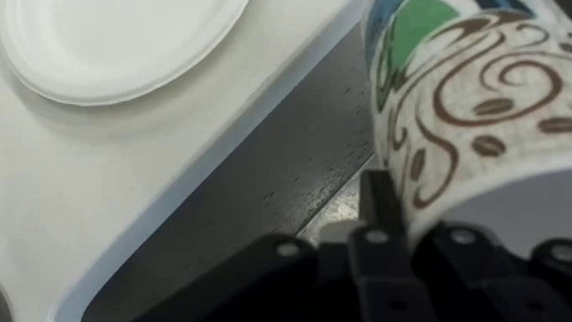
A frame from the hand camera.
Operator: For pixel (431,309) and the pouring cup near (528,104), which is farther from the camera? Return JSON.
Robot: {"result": "pouring cup near (528,104)"}
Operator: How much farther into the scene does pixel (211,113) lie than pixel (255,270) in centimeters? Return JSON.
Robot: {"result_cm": 16.0}
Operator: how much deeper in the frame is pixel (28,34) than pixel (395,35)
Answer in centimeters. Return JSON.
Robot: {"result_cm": 13.6}
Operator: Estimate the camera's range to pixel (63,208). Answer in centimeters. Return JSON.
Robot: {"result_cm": 28.1}
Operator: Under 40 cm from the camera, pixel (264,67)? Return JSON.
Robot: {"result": true}
